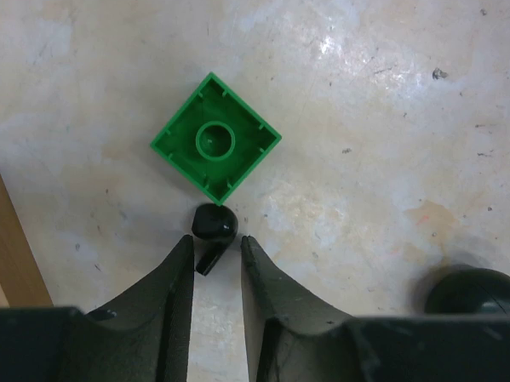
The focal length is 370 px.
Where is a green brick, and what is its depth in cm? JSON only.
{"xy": [216, 139], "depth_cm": 12.7}
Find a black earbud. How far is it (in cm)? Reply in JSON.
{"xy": [216, 219], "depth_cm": 14.5}
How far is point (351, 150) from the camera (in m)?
0.14
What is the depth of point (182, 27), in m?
0.14
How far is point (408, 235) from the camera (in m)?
0.15
